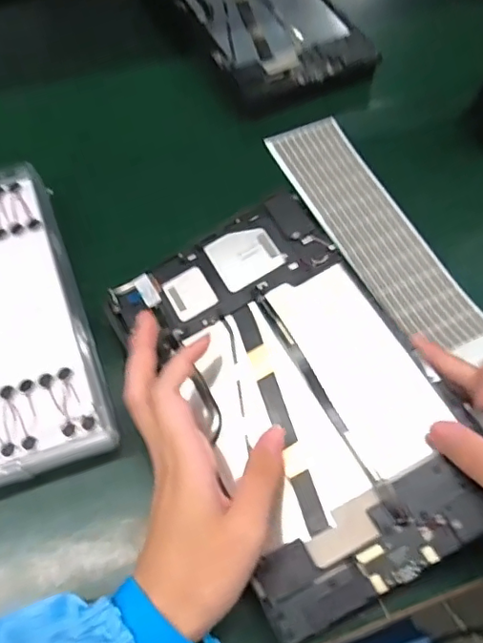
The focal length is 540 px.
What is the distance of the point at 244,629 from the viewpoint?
0.989 feet

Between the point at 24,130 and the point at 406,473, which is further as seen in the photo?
the point at 24,130

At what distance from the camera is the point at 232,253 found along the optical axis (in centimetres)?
36.9

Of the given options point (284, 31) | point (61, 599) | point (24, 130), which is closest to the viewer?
point (61, 599)

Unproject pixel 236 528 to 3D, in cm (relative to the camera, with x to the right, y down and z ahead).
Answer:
(-0.3, 10.2, 26.6)

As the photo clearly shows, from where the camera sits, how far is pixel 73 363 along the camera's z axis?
0.333 meters

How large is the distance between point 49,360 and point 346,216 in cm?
26.2

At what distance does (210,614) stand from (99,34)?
682 millimetres

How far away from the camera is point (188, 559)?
263 mm

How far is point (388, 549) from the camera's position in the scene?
0.944ft

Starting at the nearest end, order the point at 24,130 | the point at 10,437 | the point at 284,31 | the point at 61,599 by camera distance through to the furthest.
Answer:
the point at 61,599 < the point at 10,437 < the point at 284,31 < the point at 24,130

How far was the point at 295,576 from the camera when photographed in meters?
0.290

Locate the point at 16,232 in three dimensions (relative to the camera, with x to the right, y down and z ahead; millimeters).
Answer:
(-157, -62, 372)

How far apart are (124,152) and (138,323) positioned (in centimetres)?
47.5

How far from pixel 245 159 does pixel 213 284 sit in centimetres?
18.8

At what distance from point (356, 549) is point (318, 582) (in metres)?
0.027

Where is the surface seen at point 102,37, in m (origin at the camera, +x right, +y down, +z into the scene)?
(-0.177, -0.360, 0.686)

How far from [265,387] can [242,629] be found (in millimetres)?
136

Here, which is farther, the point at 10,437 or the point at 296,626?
the point at 10,437

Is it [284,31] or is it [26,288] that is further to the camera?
[284,31]

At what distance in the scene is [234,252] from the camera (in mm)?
369

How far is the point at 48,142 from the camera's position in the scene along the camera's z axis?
0.698m

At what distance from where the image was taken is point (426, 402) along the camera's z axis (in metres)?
0.318
